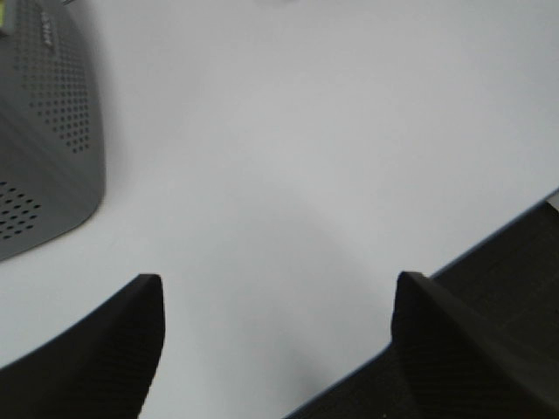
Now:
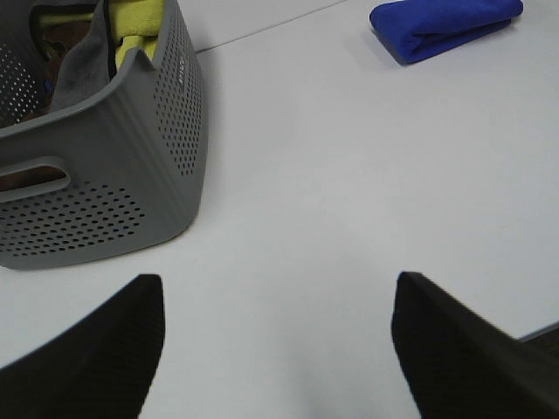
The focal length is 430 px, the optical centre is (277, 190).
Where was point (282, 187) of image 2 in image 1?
[193, 145]
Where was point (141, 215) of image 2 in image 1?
[36, 206]
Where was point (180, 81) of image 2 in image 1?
[47, 43]
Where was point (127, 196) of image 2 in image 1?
[12, 190]
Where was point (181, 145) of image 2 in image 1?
[66, 118]
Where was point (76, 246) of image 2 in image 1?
out of view
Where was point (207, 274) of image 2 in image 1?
[128, 254]
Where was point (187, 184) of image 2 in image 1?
[84, 161]
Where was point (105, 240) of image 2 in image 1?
[1, 241]
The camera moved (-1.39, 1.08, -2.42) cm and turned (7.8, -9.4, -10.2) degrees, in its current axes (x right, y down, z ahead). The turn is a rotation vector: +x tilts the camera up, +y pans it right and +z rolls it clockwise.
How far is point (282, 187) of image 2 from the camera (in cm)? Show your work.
In image 1: (193, 145)
Lens distortion: small
Without the rotation = (193, 145) rotated by (-7.8, 9.4, 10.2) degrees = (269, 196)
Shift in x = 269 - 282 = -13 px
Pixels from centre = 269 - 277 = -8 px
Depth = (focal length * move right - pixels from centre * move ahead) / shift = (430 * (-1.39) - (-8) * (-2.42)) / (-13) = (-597.7 - 19.36) / (-13) = -617.06 / (-13) = 47.5 cm
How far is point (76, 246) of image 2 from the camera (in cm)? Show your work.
In image 1: out of view, so can't triangulate
Estimated depth ~ 44.0 cm
